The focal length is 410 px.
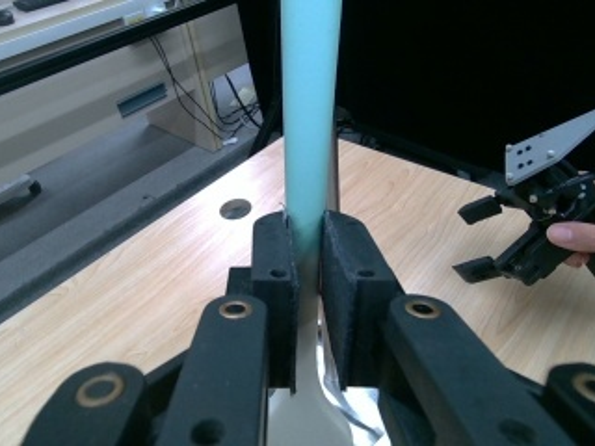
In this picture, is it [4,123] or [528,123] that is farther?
[4,123]

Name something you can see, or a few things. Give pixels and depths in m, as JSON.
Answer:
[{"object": "teal handle", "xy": [307, 121], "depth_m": 0.084}]

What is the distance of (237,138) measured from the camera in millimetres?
1851

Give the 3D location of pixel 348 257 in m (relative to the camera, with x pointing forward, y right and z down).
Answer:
(0.083, 0.010, 0.007)

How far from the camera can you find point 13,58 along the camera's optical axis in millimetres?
1057

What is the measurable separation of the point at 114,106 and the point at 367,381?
1.518 metres

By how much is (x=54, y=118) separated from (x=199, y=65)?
582 mm

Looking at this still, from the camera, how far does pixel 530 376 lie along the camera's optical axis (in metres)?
0.393

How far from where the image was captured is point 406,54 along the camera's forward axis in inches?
40.91

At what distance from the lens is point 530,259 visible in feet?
1.194

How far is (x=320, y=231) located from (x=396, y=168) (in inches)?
22.82

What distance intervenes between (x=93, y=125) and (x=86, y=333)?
1109 millimetres

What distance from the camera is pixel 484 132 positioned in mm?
1005

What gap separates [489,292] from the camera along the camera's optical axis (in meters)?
0.466

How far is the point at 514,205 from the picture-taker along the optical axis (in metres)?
0.432

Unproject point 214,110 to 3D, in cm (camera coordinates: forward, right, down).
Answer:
(171.3, -35.9, -48.4)

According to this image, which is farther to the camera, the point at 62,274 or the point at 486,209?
the point at 62,274

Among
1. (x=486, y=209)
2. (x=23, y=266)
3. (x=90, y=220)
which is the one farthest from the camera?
(x=90, y=220)
